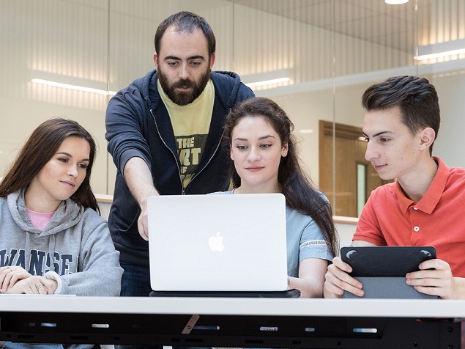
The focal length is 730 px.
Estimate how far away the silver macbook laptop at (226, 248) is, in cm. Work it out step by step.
Endpoints: (147, 240), (286, 240)
Real size ≈ 28.1 cm
Size in pixels = 286 − 147 = 139 px
Distance from the camera = focal length × real size / size in pixels = 730 × 28.1 / 139 = 147.6 cm
